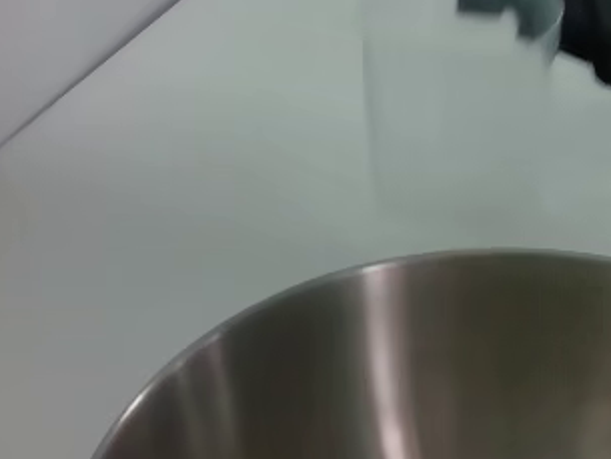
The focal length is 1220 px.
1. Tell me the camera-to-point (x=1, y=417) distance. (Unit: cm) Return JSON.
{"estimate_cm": 44.7}
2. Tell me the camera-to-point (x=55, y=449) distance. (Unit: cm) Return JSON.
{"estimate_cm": 43.3}
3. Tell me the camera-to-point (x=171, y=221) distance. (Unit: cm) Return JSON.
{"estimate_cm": 54.4}
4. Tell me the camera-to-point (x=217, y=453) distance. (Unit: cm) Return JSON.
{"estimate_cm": 34.7}
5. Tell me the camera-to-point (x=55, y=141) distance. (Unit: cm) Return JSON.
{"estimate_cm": 60.4}
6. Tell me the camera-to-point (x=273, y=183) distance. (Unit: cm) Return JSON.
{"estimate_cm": 56.7}
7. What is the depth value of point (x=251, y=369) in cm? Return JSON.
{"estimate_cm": 35.5}
